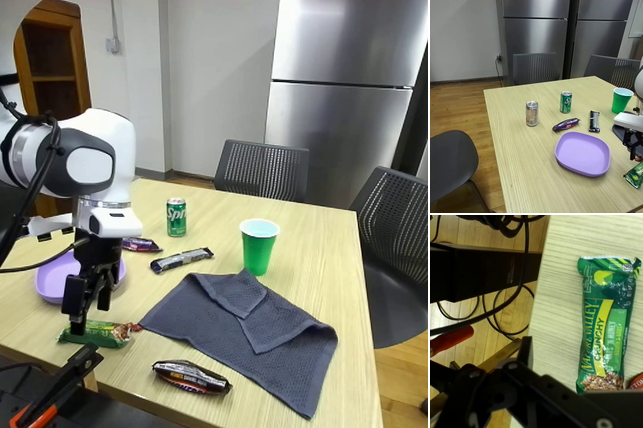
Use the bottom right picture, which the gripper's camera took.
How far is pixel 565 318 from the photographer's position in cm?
20.7

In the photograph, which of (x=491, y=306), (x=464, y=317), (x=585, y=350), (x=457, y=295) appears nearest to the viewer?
(x=585, y=350)

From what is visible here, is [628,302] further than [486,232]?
No

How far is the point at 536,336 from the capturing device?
222 mm

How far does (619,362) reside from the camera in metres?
0.176

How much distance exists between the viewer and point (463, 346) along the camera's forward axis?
1244 millimetres

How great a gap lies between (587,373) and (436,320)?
124.7 cm

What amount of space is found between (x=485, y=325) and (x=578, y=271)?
1021 mm

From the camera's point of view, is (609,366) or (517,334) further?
(517,334)

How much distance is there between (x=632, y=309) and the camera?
17.0 centimetres

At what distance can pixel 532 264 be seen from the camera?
594 mm

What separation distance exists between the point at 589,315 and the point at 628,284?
37mm

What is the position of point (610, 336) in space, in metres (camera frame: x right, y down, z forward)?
(0.060, 0.012, 0.171)

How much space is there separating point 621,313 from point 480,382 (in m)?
0.118

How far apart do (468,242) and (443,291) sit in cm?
85.0

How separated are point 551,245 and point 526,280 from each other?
1.292 ft

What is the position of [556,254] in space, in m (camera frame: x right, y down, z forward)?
(0.018, -0.061, 0.194)

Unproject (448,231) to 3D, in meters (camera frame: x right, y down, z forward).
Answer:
(-0.429, -0.444, 1.092)

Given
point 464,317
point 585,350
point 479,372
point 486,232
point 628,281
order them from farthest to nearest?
1. point 464,317
2. point 486,232
3. point 585,350
4. point 628,281
5. point 479,372

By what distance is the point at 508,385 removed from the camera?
0.348ft

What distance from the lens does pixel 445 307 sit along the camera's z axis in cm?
121.2

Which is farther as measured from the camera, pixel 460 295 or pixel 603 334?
pixel 460 295

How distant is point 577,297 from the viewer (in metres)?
0.198
